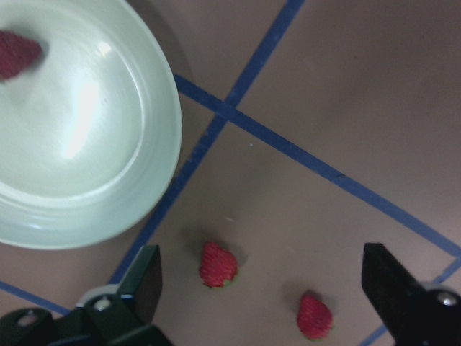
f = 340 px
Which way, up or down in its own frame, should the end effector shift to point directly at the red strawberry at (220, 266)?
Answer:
Down
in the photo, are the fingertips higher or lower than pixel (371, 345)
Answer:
Higher
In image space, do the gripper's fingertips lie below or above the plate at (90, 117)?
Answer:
Below
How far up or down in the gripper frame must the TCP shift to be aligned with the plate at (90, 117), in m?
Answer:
Up by 0.060 m
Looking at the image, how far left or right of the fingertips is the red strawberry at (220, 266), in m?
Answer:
Left by 0.027 m
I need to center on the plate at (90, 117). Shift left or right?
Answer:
Left
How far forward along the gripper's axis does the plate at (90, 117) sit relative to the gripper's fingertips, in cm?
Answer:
8.4 cm
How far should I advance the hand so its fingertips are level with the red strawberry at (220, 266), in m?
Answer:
0.107 m
